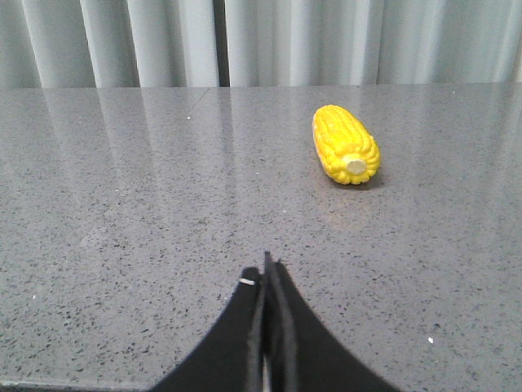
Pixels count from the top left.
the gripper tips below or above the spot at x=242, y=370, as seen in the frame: above
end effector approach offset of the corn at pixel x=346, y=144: 9.4 in
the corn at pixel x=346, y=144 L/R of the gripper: right
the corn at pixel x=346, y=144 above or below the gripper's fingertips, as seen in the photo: above
